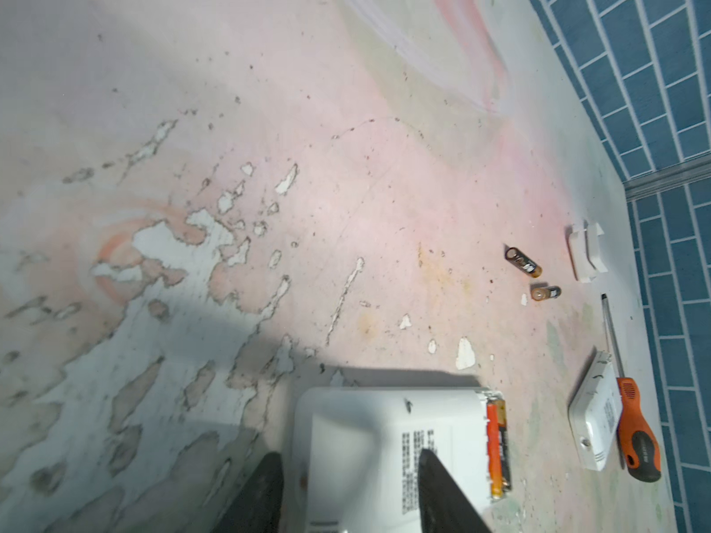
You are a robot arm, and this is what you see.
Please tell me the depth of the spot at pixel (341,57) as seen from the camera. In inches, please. 6.2
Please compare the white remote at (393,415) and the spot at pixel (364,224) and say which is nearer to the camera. white remote at (393,415)
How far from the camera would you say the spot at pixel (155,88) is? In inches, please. 3.8
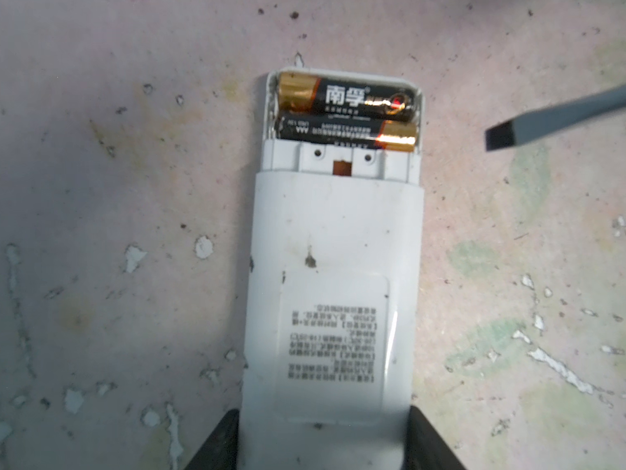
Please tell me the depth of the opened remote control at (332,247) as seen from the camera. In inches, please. 3.3
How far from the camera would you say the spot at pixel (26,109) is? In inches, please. 3.8
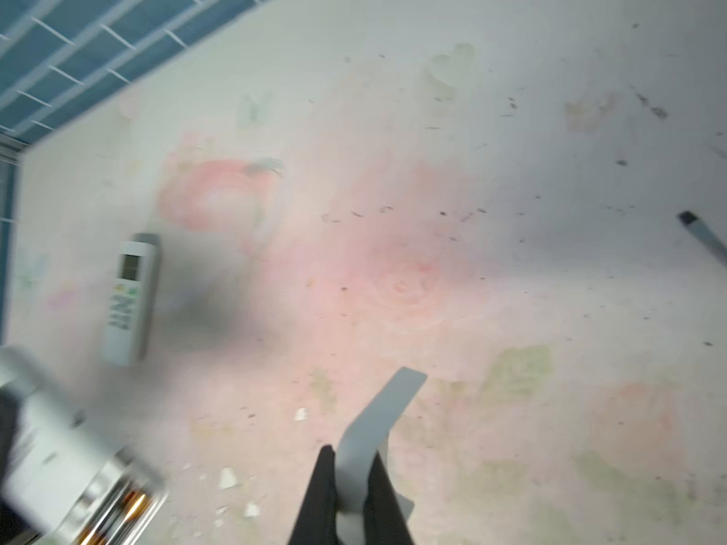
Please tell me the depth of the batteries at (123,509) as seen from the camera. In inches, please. 6.1
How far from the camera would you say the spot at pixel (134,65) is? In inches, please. 17.2
